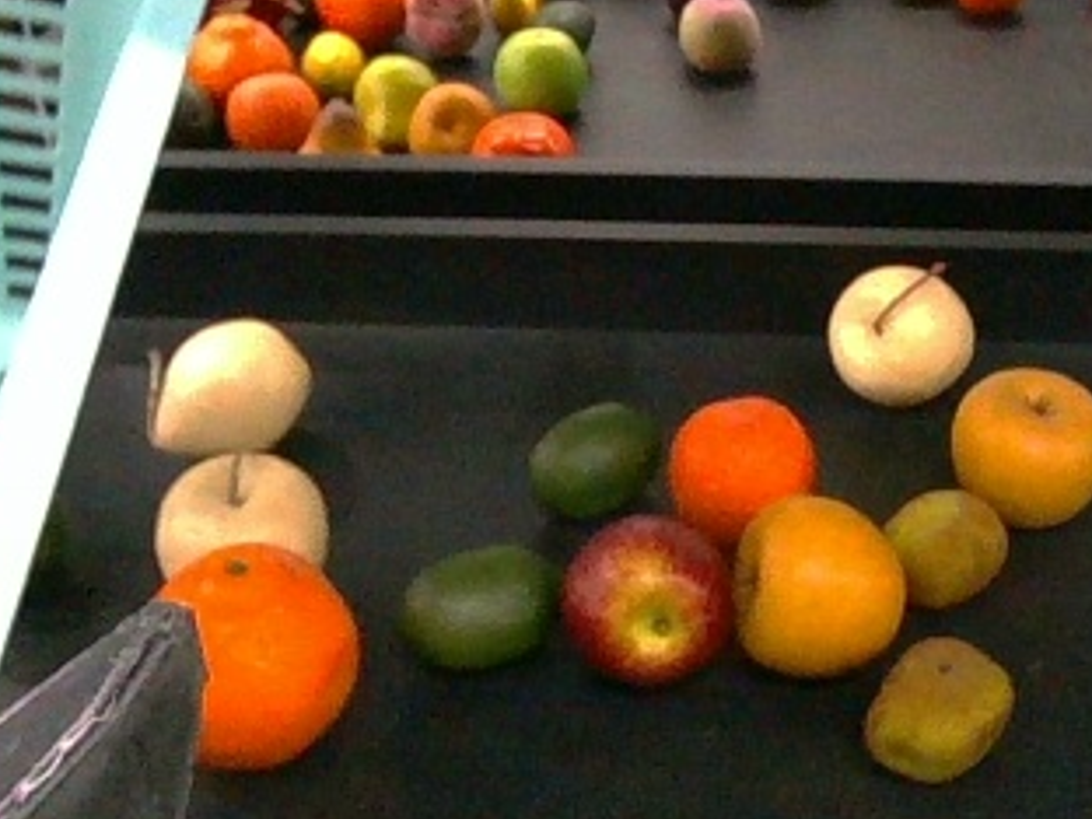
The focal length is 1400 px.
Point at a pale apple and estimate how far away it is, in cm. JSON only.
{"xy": [904, 337], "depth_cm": 85.7}
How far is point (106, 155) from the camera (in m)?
0.357
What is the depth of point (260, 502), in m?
0.692
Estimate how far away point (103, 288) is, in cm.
34.1
